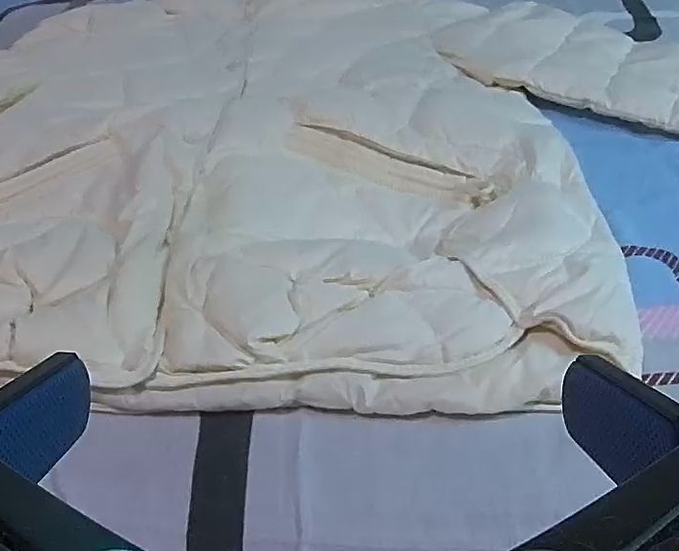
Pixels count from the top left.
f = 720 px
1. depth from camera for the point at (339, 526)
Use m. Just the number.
0.295
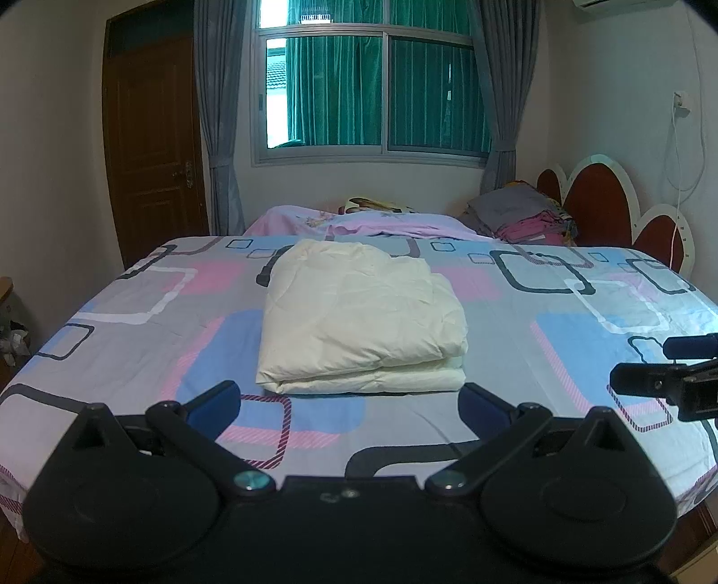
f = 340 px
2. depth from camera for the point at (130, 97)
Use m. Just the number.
1.511
